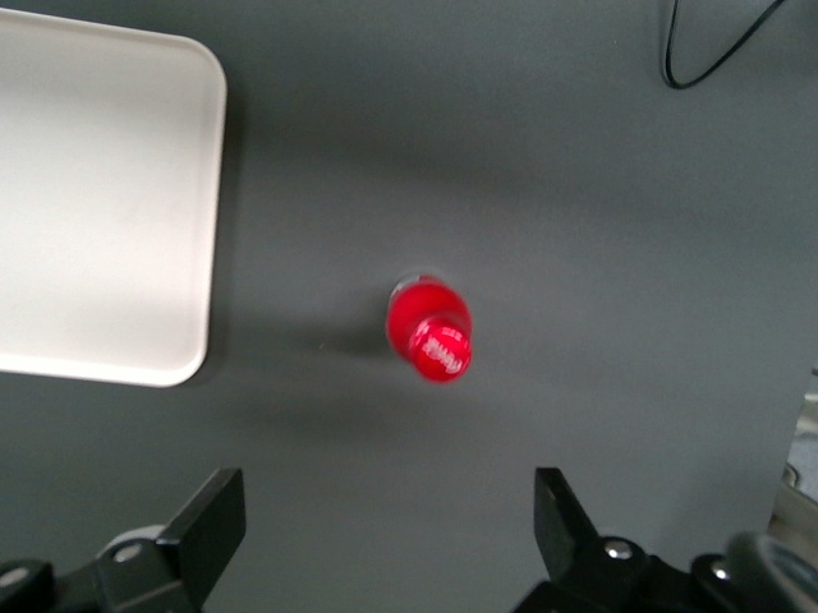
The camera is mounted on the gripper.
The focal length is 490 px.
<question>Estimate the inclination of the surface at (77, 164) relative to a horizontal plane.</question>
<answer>1 deg.</answer>
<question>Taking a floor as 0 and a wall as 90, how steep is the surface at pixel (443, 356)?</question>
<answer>9 deg.</answer>
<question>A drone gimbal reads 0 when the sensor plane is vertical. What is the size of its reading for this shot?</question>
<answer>83 deg.</answer>
